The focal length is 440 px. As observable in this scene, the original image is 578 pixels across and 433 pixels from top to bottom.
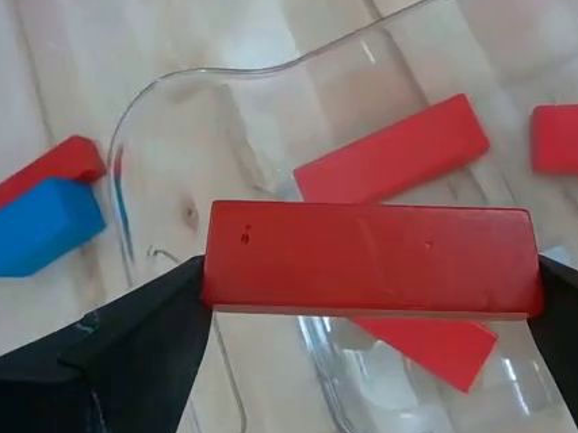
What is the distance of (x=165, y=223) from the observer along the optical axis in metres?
0.257

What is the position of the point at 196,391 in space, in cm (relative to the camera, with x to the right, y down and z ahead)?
(-4.7, 9.2, 23.9)

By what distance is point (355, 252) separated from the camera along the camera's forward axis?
9.5cm

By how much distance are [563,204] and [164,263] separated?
0.685ft

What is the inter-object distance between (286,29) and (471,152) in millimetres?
128

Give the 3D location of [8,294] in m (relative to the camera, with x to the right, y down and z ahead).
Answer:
(-0.167, 0.047, 0.283)

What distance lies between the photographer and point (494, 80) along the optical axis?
210 mm

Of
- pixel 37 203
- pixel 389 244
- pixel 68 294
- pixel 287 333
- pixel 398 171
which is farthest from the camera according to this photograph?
pixel 68 294

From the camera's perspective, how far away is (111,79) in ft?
0.924

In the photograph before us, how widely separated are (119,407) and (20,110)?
29.0 centimetres

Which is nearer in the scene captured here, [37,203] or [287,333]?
[287,333]

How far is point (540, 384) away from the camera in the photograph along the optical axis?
0.188 metres

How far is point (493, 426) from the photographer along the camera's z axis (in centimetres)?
19.3

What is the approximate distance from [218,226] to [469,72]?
0.174m

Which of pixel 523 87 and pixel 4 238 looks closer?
pixel 523 87

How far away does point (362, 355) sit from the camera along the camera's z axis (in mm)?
214

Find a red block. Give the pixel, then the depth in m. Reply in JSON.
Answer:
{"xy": [370, 261], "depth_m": 0.094}

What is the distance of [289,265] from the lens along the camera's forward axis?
0.096 metres
